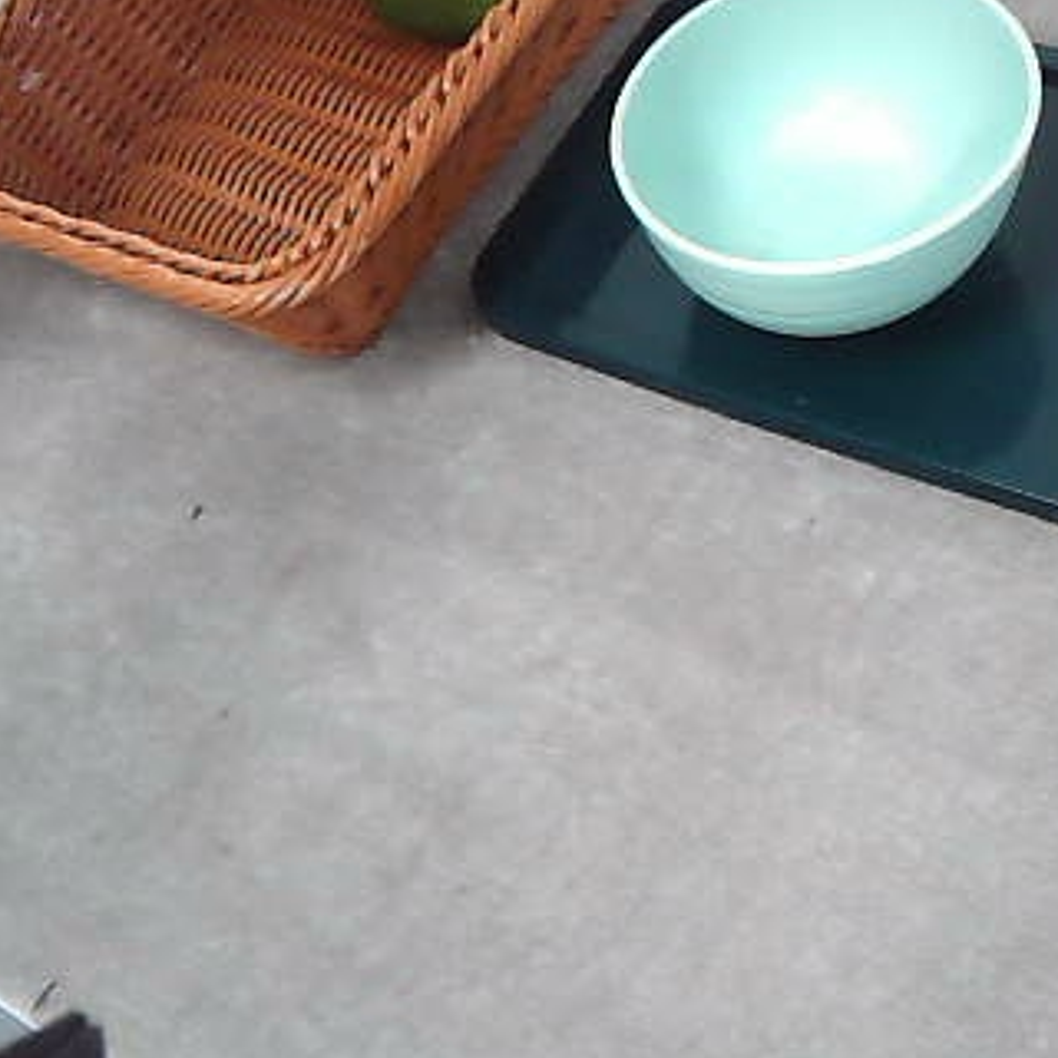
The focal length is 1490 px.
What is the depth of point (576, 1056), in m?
0.369
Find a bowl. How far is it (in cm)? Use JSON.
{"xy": [824, 143], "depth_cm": 46.5}
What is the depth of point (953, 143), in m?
0.443
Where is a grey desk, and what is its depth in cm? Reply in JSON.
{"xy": [659, 838], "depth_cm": 39.1}
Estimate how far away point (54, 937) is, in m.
0.415
